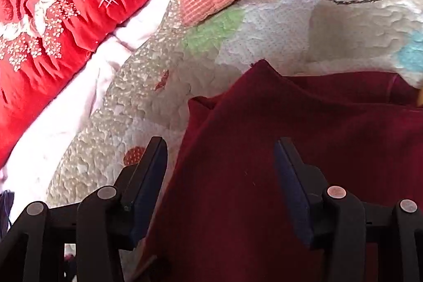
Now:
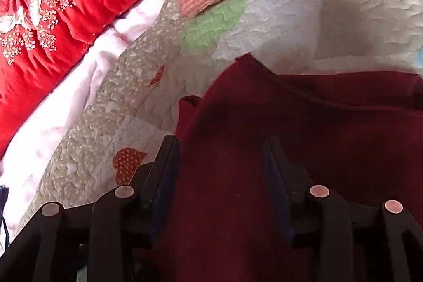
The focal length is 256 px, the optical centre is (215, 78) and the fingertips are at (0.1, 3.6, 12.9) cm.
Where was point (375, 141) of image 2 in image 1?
[369, 136]
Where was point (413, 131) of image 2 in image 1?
[403, 125]
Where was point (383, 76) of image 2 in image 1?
[369, 75]
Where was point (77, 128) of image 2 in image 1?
[86, 130]
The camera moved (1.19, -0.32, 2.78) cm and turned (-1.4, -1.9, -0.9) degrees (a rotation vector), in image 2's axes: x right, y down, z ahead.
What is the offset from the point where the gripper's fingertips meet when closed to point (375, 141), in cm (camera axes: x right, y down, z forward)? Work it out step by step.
Same point in image 1: (369, 136)
Lens distortion: too large to triangulate
Estimated depth ≈ 12.6 cm
Right of the camera ≈ 9.4 cm
Down from the camera ≈ 3.7 cm
Offset = (right, down, depth) - fingertips = (9.4, 3.7, 12.6) - (0.1, 3.6, 12.9) = (9.3, 0.1, -0.3) cm
Between the fingers? no
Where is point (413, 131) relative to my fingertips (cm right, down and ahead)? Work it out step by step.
Same point in image 1: (403, 125)
Lens distortion: too large to triangulate
Estimated depth ≈ 11.7 cm
Right of the camera ≈ 11.9 cm
Down from the camera ≈ 3.2 cm
Offset = (right, down, depth) - fingertips = (11.9, 3.2, 11.7) - (0.1, 3.6, 12.9) = (11.8, -0.4, -1.2) cm
Between the fingers? no
